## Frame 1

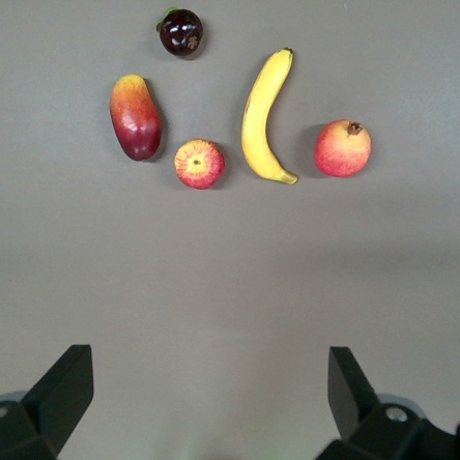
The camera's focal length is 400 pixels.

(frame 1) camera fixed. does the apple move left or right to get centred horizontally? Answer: left
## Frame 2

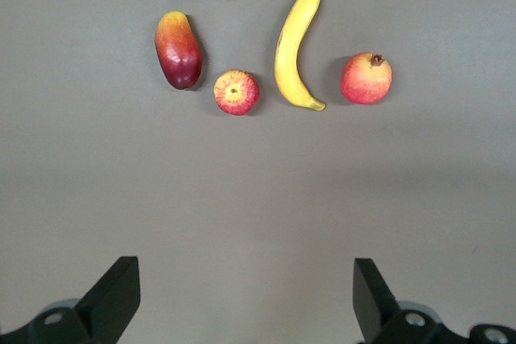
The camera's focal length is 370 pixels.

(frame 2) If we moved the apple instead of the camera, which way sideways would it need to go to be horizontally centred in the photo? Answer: left
